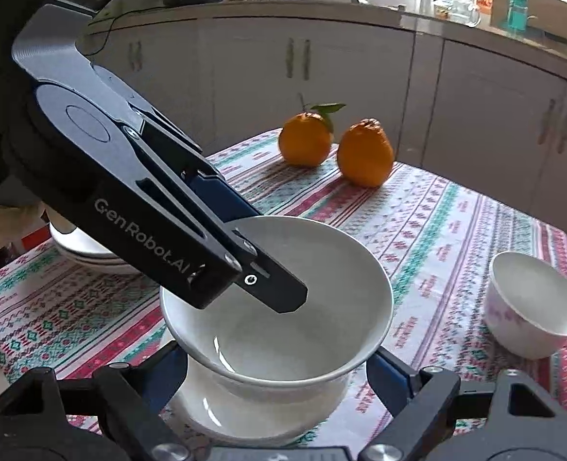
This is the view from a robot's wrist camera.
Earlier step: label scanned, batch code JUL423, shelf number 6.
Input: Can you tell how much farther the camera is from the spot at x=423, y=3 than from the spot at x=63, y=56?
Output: I'd say 102.4 cm.
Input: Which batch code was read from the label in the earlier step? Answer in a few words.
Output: Batch code JUL423
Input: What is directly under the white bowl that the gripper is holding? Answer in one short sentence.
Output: Another white bowl is under it.
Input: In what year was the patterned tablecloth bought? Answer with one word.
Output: Unknown
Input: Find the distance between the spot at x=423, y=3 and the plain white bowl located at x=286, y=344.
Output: I'd say 146.8 cm.
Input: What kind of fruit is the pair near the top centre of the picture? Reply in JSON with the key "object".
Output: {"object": "orange"}
